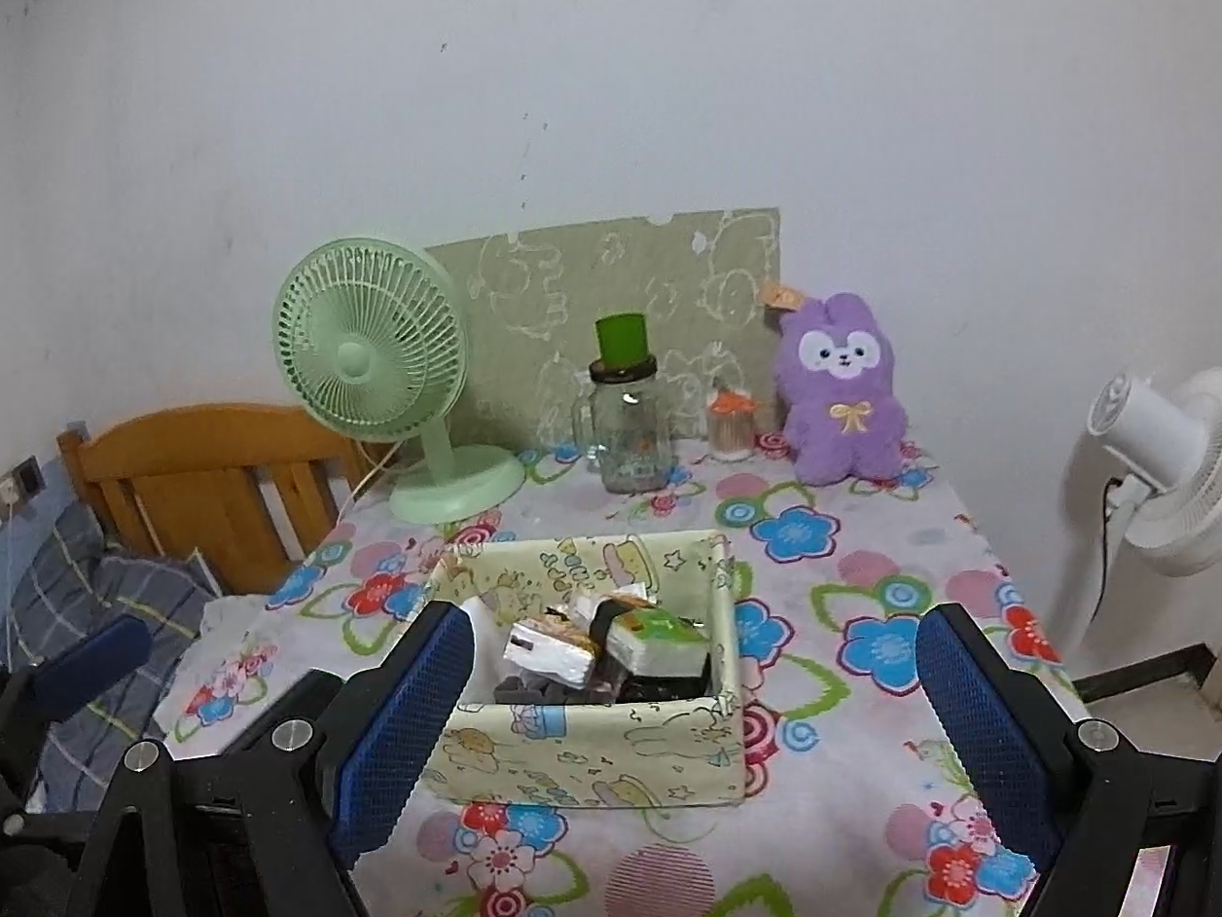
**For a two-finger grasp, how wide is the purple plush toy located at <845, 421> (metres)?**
0.120 metres.

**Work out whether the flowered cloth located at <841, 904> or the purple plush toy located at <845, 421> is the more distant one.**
The purple plush toy.

